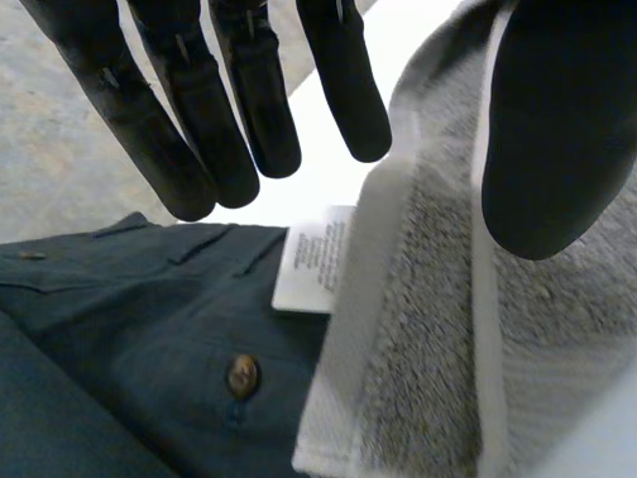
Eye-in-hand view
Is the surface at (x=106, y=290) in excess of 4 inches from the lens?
Yes

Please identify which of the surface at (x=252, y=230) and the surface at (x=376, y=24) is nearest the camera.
The surface at (x=252, y=230)

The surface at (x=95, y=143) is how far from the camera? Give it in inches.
21.3 inches

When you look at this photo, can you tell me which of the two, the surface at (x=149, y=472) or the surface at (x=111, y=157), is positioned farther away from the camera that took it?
The surface at (x=111, y=157)

